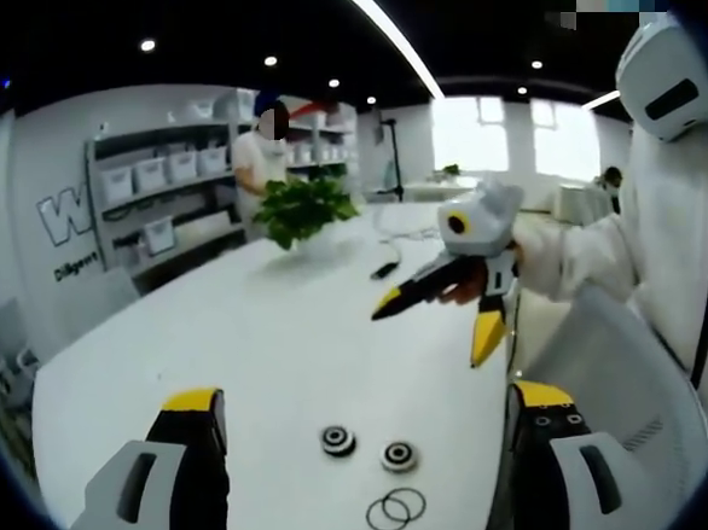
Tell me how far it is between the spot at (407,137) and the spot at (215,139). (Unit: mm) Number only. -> 3969
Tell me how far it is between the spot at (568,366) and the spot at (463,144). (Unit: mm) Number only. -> 5403
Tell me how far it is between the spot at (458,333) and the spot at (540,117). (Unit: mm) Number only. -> 5635
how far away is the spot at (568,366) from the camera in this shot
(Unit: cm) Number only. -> 20.8
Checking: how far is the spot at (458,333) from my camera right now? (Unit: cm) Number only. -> 43.7
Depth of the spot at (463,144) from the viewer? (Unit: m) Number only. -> 4.529
